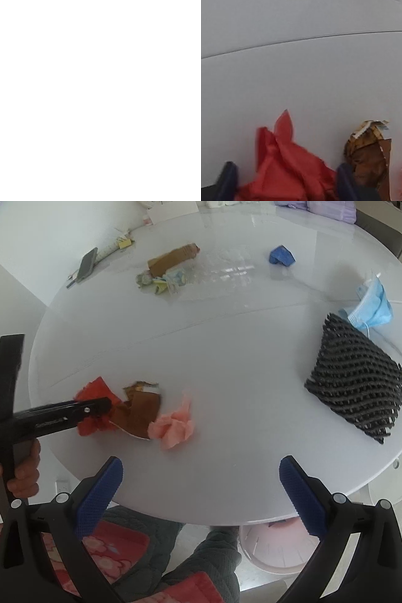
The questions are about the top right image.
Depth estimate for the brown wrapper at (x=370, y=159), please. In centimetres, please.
13.3 centimeters

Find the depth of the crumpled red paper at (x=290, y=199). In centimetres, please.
9.0 centimeters

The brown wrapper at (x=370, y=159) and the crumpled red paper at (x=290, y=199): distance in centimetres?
6.5 centimeters

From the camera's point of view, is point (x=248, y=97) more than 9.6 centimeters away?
yep

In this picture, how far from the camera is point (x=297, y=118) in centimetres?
14.3 centimeters

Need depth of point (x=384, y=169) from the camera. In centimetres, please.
13.1 centimeters

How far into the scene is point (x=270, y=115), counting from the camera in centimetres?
13.7 centimeters

